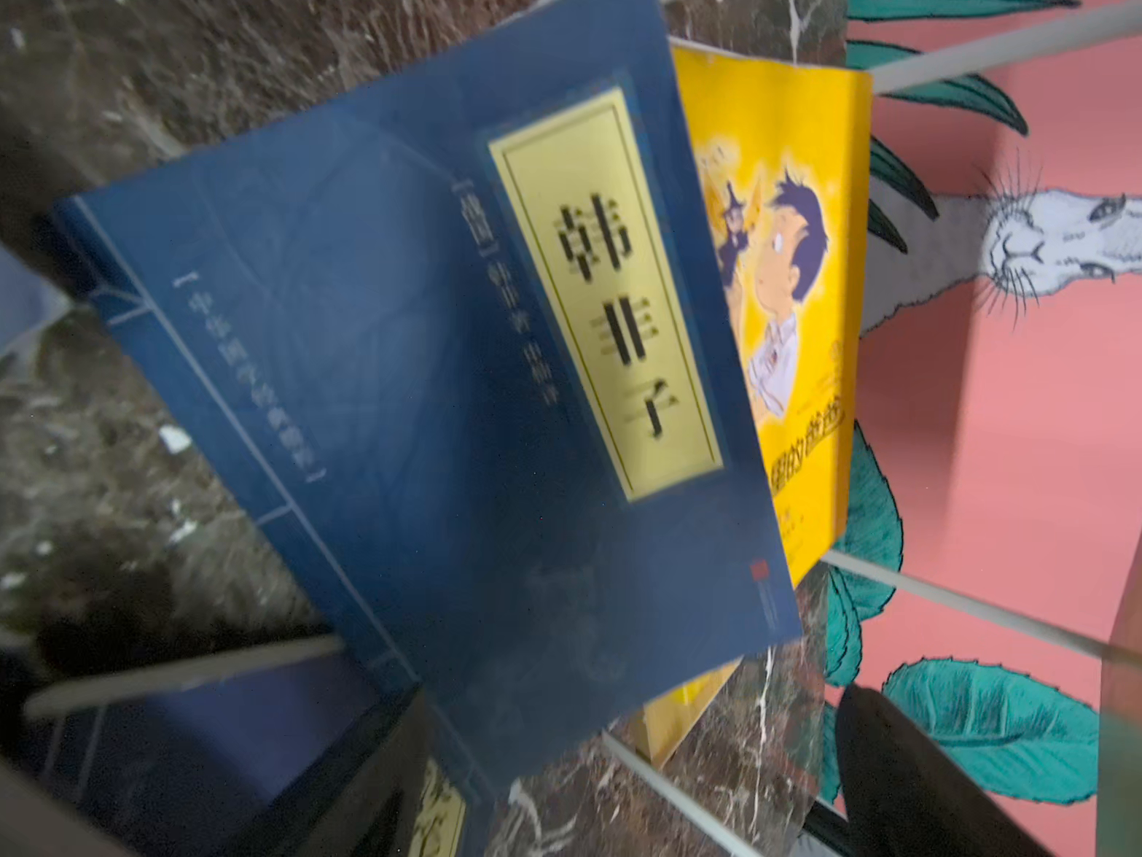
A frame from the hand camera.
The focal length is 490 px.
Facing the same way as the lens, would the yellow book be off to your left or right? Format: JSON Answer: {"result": "right"}
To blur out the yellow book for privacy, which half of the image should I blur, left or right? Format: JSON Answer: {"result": "right"}
